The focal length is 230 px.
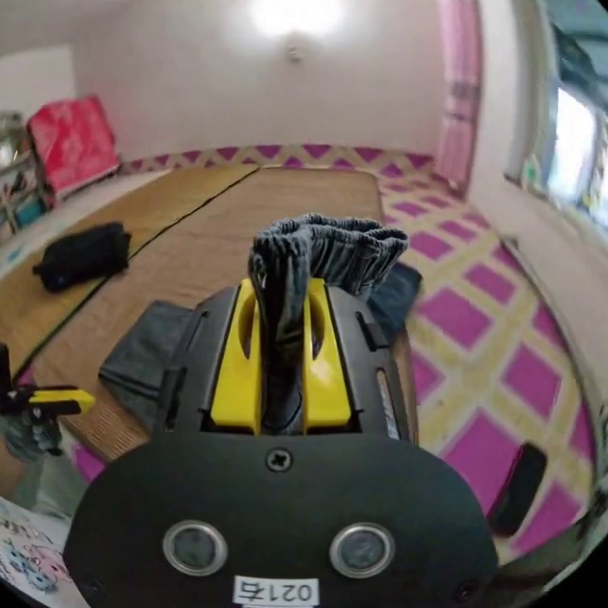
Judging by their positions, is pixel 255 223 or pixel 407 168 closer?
pixel 255 223

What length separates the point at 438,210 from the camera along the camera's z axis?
110.6cm

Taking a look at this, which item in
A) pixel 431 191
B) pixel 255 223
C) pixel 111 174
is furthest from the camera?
pixel 111 174

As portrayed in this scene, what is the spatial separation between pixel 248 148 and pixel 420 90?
1529mm

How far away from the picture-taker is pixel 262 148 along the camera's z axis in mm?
1721

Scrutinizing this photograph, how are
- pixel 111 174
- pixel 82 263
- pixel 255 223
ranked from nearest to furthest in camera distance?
1. pixel 82 263
2. pixel 255 223
3. pixel 111 174

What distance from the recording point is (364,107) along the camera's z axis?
4.494ft

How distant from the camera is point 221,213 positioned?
102.2 cm

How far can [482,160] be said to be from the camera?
1.030 metres

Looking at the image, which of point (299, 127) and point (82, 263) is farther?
point (299, 127)

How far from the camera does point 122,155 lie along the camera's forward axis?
1870 millimetres

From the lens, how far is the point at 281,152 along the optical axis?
5.660ft

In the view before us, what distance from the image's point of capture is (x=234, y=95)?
142.4 cm

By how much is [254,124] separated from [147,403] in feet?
6.903

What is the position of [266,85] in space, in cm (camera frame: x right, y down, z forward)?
(-26.8, -174.0, 134.4)

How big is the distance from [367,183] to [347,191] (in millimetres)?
238

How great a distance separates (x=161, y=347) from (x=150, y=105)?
2.584m

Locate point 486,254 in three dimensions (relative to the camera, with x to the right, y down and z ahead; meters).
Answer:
(0.763, -0.185, 0.798)

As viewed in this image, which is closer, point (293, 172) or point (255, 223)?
point (255, 223)

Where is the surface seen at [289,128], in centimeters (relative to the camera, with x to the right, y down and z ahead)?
(-9.4, -142.8, 157.9)

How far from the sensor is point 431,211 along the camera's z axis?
3.553 feet

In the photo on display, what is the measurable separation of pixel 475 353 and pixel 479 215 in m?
1.097

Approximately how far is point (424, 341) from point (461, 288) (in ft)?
0.930
